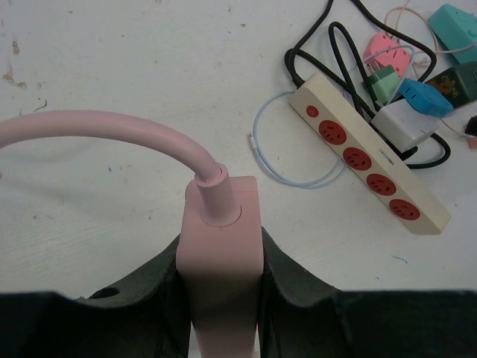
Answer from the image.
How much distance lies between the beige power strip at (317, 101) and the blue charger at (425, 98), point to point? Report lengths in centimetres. Estimated: 14.0 centimetres.
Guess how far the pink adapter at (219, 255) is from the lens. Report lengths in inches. The camera is 3.5 inches from the pink adapter at (219, 255).
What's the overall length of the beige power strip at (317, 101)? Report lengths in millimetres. around 242 millimetres
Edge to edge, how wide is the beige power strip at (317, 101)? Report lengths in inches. About 2.0 inches.
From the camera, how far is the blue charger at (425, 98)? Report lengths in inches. The blue charger at (425, 98) sits about 13.8 inches away.
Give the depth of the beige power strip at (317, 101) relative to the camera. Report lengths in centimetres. About 32.9 centimetres.
